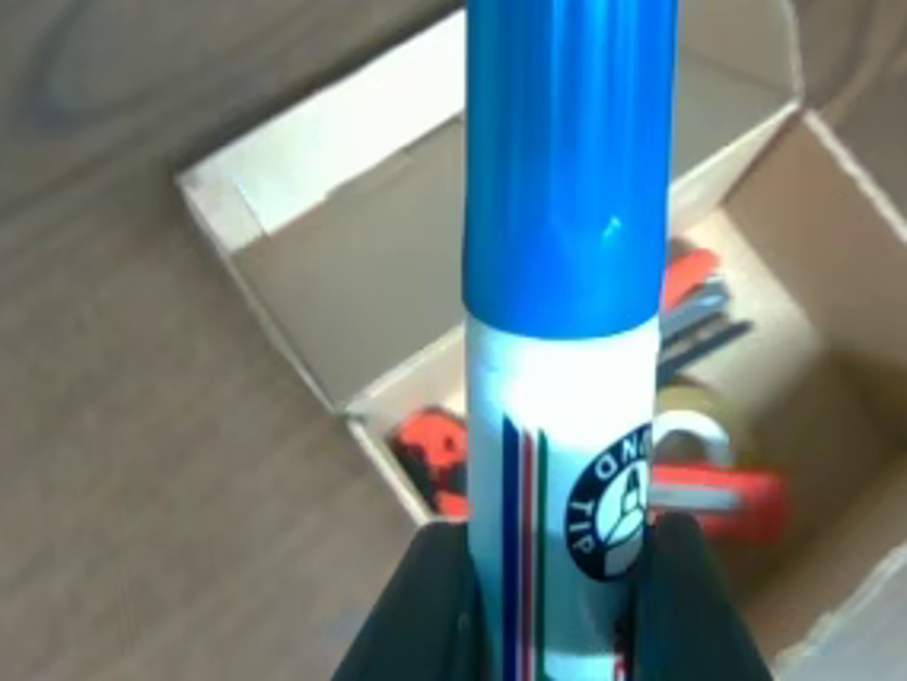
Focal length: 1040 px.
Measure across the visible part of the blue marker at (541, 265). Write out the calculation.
True size ≈ 1.5 cm
Endpoints: (466, 264), (664, 267)
Apparent size = √((664 - 466)² + (267 - 264)²) = 198 px
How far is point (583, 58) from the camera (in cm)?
6.9
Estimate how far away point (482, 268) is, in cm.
7.5
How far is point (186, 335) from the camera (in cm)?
41.2
